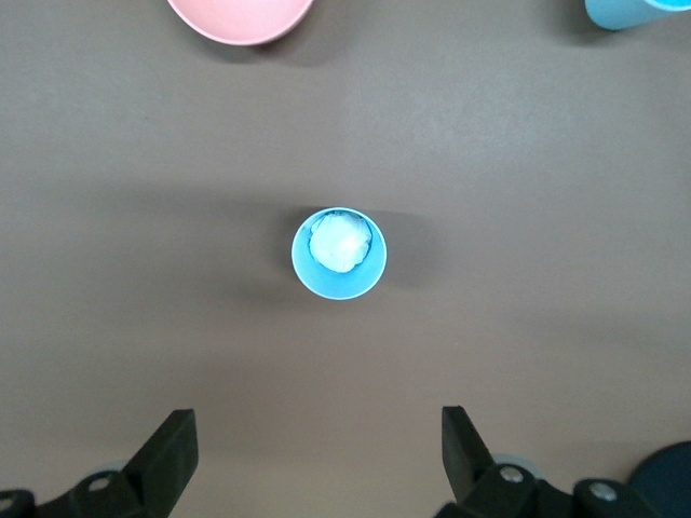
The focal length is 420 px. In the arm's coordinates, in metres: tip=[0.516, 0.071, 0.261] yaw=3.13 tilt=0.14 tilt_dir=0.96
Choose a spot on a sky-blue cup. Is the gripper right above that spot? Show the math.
Sky-blue cup: pixel (329, 285)
Where the gripper would land: (354, 266)
Gap right in the image ≈ -0.021 m
Gap up in the image ≈ -0.012 m
Image right, in the arm's axes = (cos(yaw), sin(yaw)) = (cos(3.13), sin(3.13)) = (-1.000, 0.012)
Image up, in the arm's axes = (-sin(yaw), cos(yaw)) = (-0.012, -1.000)
Move = gap right · image right + gap up · image up = -0.021 · (-1.000, 0.012) + (-0.012) · (-0.012, -1.000) = (0.021, 0.012) m
Goal = tip + move = (0.516, 0.071) + (0.021, 0.012) = (0.537, 0.083) m
Distance to move = √(0.021² + 0.012²) = 0.024 m
Lined up (within 0.02 m)? 0.024 ≥ 0.02, so no
